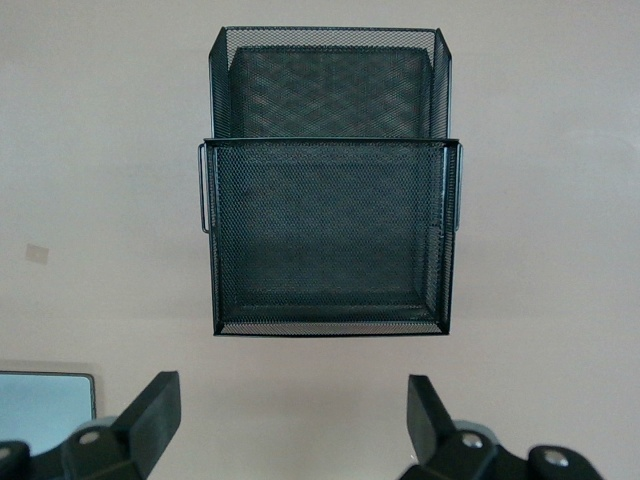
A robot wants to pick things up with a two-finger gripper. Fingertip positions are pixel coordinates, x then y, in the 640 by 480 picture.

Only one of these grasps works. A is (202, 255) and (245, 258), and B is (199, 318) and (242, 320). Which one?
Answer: A

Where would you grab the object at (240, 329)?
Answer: [[329, 302], [329, 342]]

